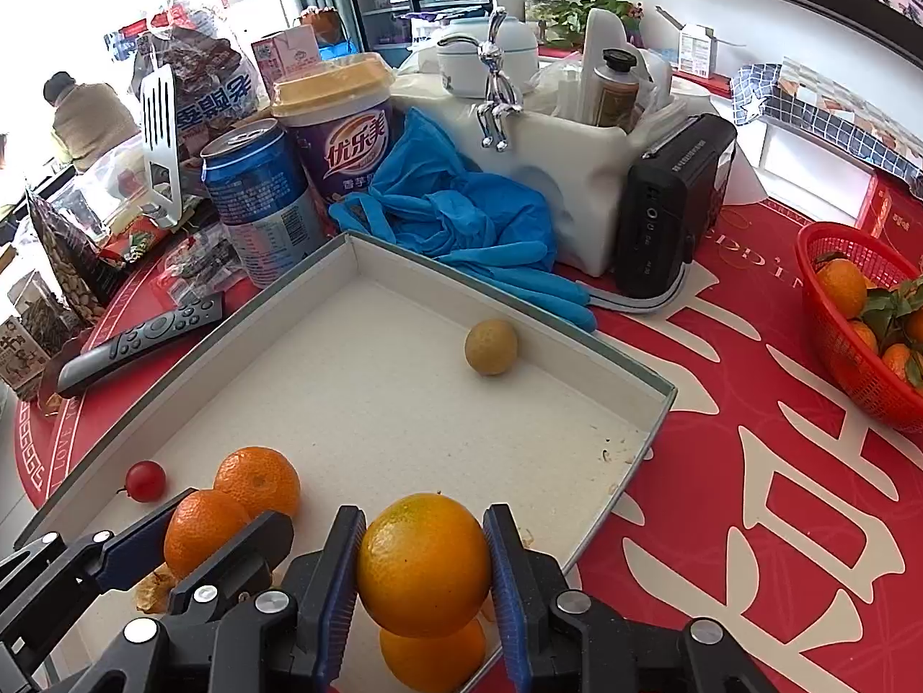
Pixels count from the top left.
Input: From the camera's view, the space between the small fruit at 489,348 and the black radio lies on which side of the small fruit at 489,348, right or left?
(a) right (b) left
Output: a
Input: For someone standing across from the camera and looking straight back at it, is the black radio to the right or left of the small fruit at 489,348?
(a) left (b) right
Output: a
